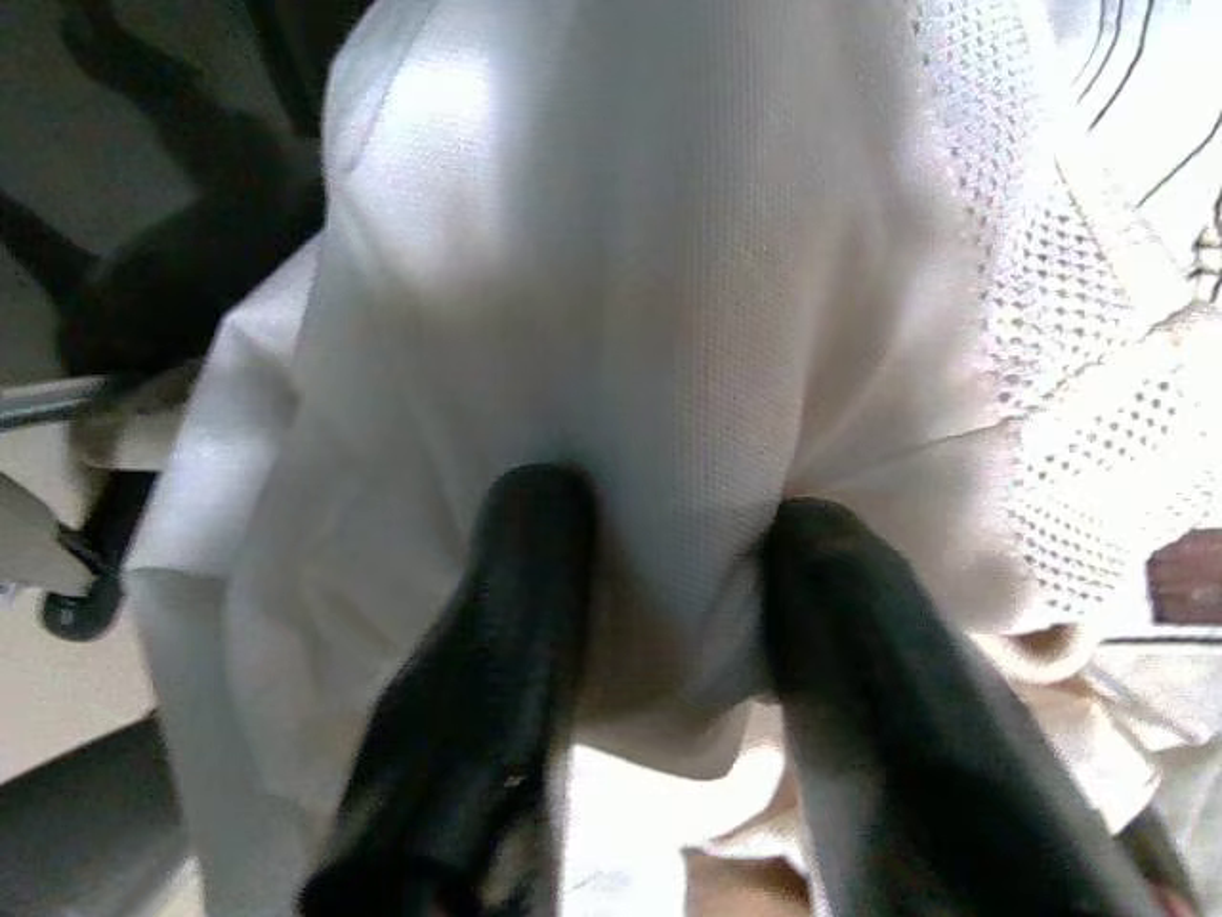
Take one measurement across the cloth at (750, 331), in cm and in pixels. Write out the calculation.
Real size ≈ 21.6 cm
Endpoints: (152, 511), (1134, 216)
Apparent size = √((1134 − 152)² + (511 − 216)²) = 1025 px
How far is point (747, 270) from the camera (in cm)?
7.9
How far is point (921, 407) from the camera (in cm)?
10.2
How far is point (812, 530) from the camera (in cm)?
8.2
